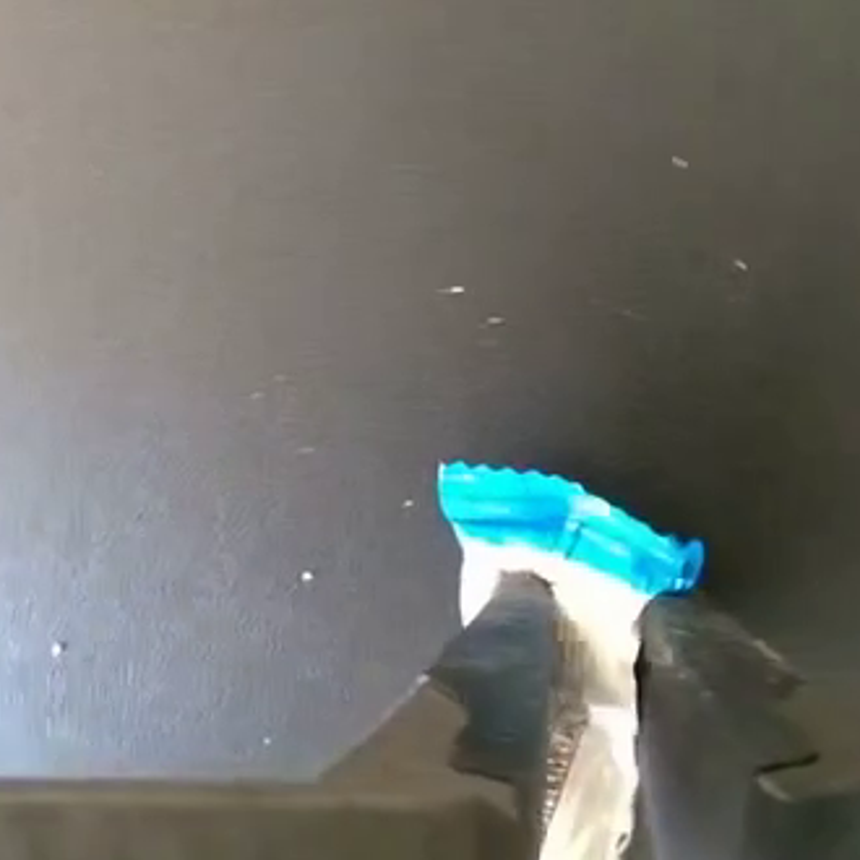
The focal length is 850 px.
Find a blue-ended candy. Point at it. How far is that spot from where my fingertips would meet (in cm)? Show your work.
Where the fingertips would meet: at (589, 618), depth ≈ 11.0 cm
Blue-ended candy: at (566, 527), depth ≈ 9.5 cm
Forward = object depth − fingertip depth = 9.5 − 11.0 = -1.5 cm
Right of the fingertips ≈ -0.4 cm
Down from the fingertips ≈ -1.3 cm
Total distance = √(forward² + right² + down²) = √((-1.5)² + (-0.4)² + (-1.3)²) = 2.0 cm
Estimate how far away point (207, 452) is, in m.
0.102
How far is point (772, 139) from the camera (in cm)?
8.0
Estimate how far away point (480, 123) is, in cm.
8.5
